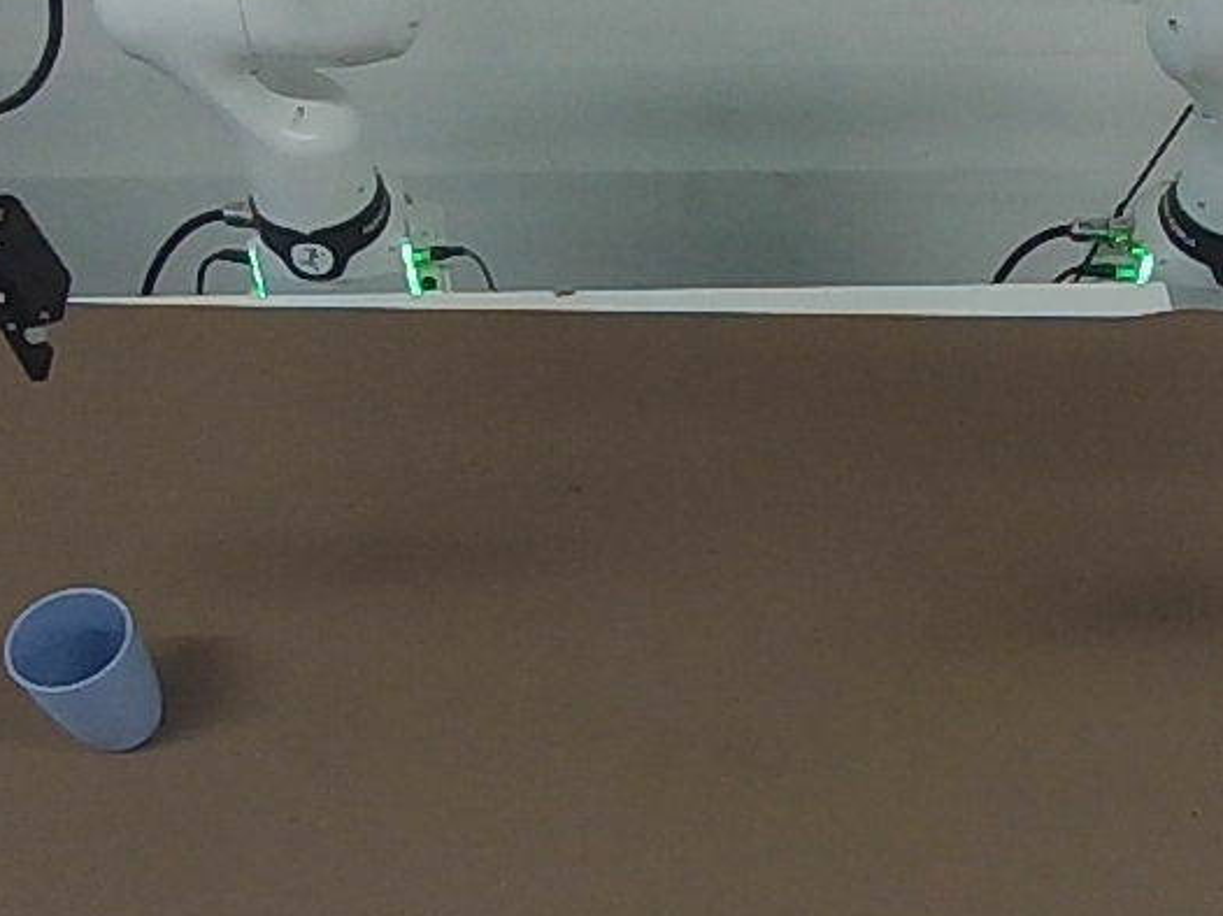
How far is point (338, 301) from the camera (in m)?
1.248
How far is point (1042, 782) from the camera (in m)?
0.986
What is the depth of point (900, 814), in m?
0.968
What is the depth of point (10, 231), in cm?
65.1
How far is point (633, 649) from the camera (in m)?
1.042
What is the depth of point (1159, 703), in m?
1.022
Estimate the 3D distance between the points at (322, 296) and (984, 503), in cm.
60.4
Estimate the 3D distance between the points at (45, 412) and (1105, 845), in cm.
89.5
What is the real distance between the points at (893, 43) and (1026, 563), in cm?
91.7
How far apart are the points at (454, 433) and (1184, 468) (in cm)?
58.8
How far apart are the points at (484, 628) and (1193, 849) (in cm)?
52.1
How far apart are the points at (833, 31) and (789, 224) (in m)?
0.293
